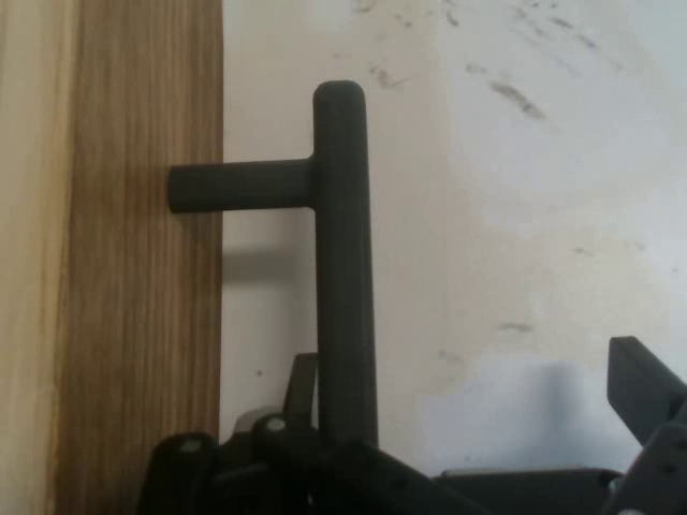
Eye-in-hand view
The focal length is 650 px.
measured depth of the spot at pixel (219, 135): 24.4 cm
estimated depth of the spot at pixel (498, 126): 24.1 cm
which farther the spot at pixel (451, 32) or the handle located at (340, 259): The spot at pixel (451, 32)
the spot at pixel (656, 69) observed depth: 23.9 cm
